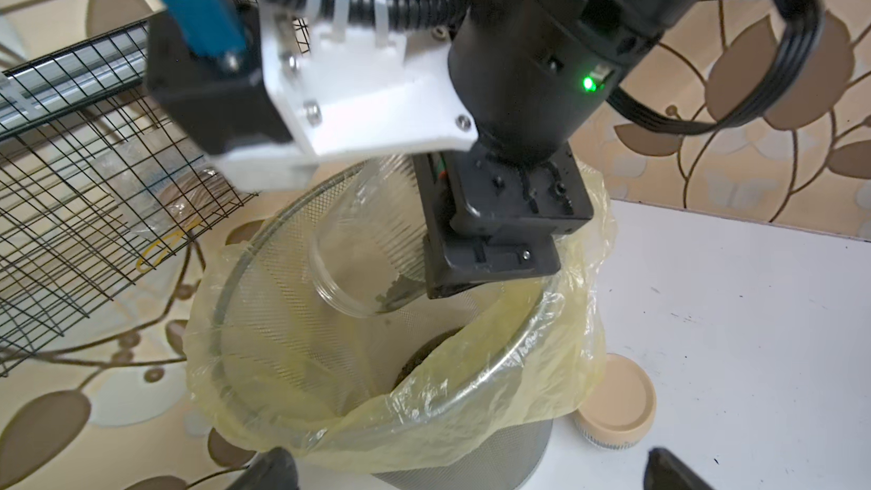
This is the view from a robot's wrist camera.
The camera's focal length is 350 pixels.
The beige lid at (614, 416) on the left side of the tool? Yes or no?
No.
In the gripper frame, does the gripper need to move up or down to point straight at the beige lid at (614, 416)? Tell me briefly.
The gripper should go down.
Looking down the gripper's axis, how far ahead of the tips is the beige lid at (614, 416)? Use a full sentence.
Along the gripper's pointing direction, the beige lid at (614, 416) lies ahead of the fingertips by 17.9 cm.
